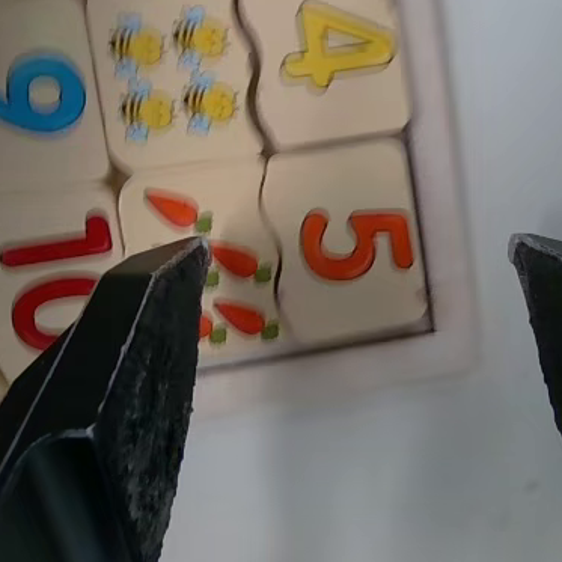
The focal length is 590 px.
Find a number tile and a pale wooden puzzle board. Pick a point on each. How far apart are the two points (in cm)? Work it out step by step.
Number tile: at (320, 9), depth: about 10.7 cm
Pale wooden puzzle board: at (229, 100), depth: about 10.8 cm
Gap in the image plane: about 2.3 cm
Depth gap = 10.8 - 10.7 = 0.1 cm
Straight-line distance = sqrt(gap in the image plane^2 + depth gap^2) = sqrt(2.3^2 + 0.1^2) = 2.3 cm
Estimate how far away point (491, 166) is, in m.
0.12
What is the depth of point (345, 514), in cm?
12.5
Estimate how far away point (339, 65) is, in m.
0.11
